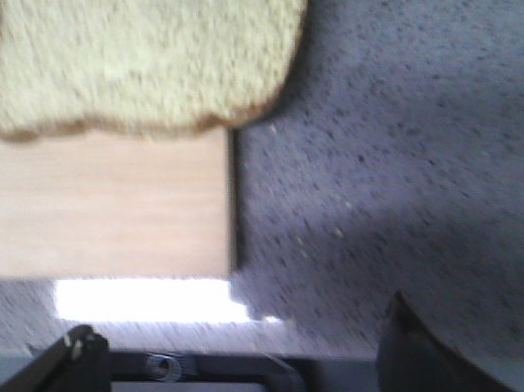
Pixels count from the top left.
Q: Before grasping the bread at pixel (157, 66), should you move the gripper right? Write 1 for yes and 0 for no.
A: 0
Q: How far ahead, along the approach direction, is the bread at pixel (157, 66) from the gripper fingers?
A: About 12.5 centimeters
